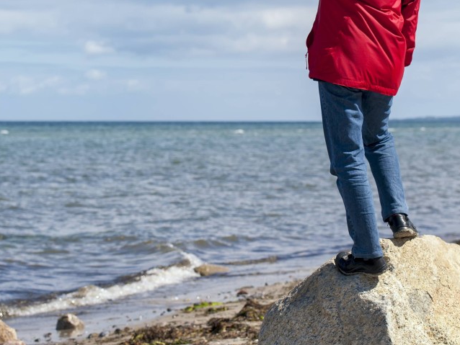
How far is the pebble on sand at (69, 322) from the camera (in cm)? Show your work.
Edge pixels: (55, 326), (84, 325)
Physical size ≈ 32.4 cm
Size in the image = √((84 - 55)² + (326 - 325)²) = 29 px
Focal length ≈ 790 px
Depth = focal length × physical size / size in the image = 790 × 32.4 / 29 = 882.6 cm
